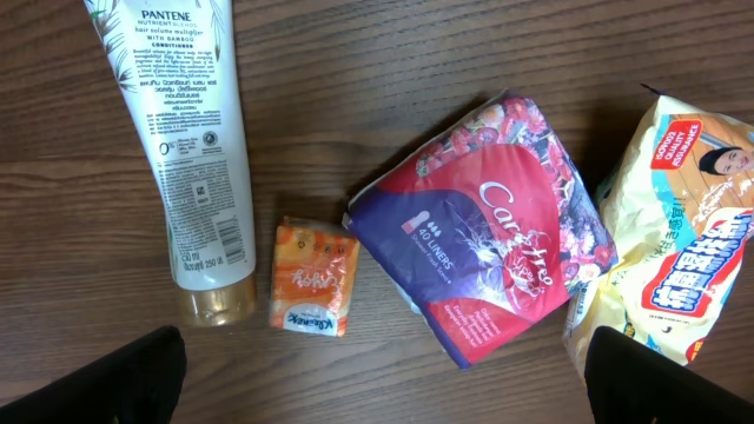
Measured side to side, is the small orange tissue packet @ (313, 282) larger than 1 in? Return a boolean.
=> True
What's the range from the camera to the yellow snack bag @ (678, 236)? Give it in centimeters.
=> That's 21.7 cm.
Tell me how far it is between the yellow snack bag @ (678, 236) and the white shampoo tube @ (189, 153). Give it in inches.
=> roughly 10.9 in
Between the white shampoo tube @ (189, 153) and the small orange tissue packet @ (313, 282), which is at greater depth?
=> That would be the small orange tissue packet.
